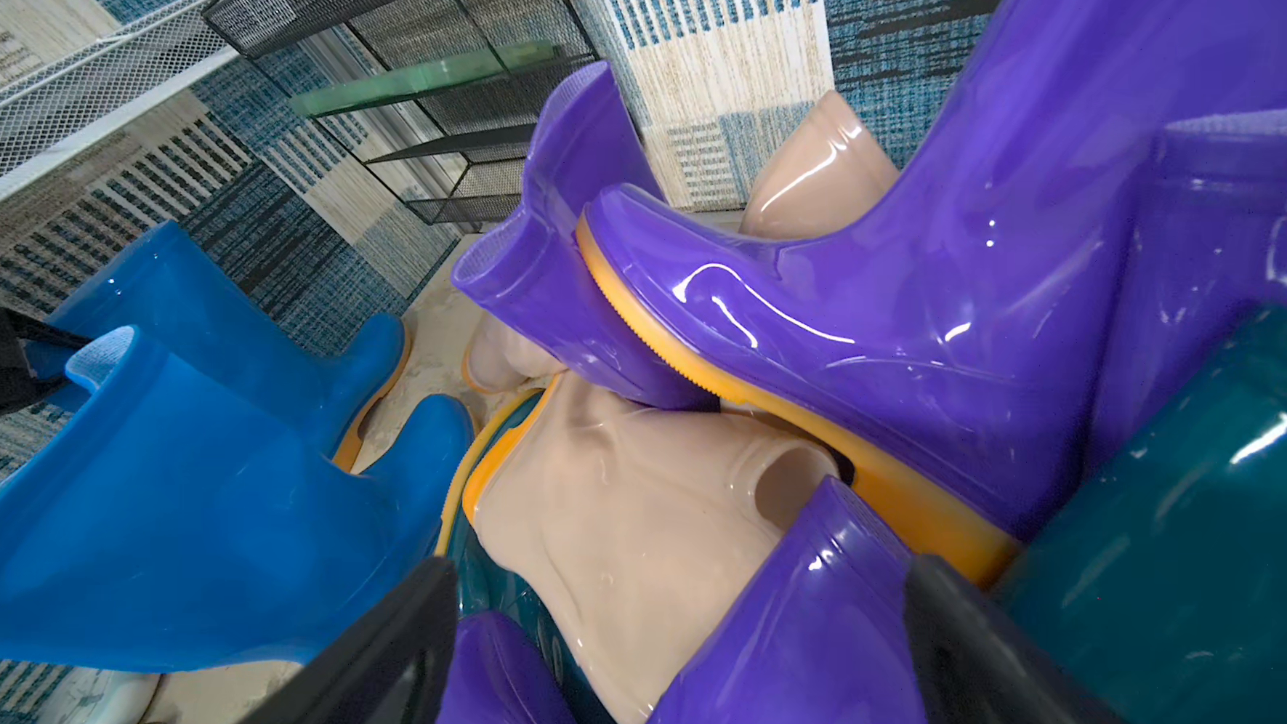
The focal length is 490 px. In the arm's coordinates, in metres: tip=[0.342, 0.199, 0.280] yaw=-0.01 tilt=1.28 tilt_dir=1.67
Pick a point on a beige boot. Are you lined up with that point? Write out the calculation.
Beige boot: pixel (641, 522)
Where the gripper would land, going straight down: (799, 705)
Error right in the picture ≈ -0.084 m
Error up in the picture ≈ 0.089 m
Picture right, in the arm's axes = (cos(yaw), sin(yaw)) = (cos(-0.01), sin(-0.01)) = (1.000, -0.010)
Picture up, in the arm's axes = (-sin(yaw), cos(yaw)) = (0.010, 1.000)
Move = error right × picture right + error up × picture up = -0.084 × (1.000, -0.010) + 0.089 × (0.010, 1.000) = (-0.083, 0.090) m
Target = tip + move = (0.342, 0.199) + (-0.083, 0.090) = (0.259, 0.289) m
Length of the move = √((-0.083)² + 0.090²) = 0.122 m
Lined up (within 0.02 m)? 0.122 ≥ 0.02, so no
